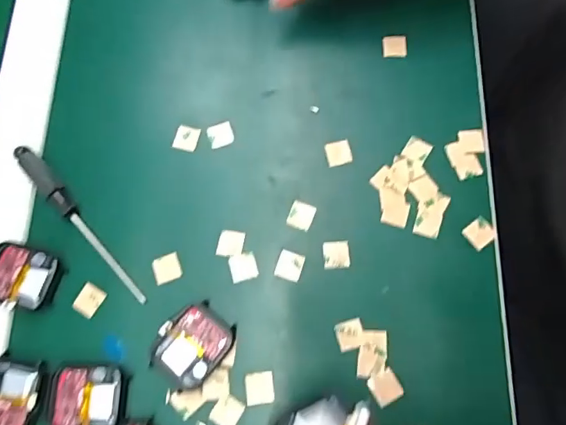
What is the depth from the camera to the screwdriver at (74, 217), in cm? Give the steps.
Edges: (17, 146), (139, 303)
True size across the view ≈ 12.6 cm
Apparent size = √((139 − 17)² + (303 − 146)²) = 199 px
Focal length ≈ 480 px
Distance = focal length × true size ÷ apparent size = 480 × 12.6 ÷ 199 = 30.4 cm
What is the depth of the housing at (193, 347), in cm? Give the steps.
Edges: (234, 325), (174, 389)
True size across the view ≈ 5.1 cm
Apparent size = √((234 − 174)² + (389 − 325)²) = 88 px
Distance = focal length × true size ÷ apparent size = 480 × 5.1 ÷ 88 = 27.8 cm
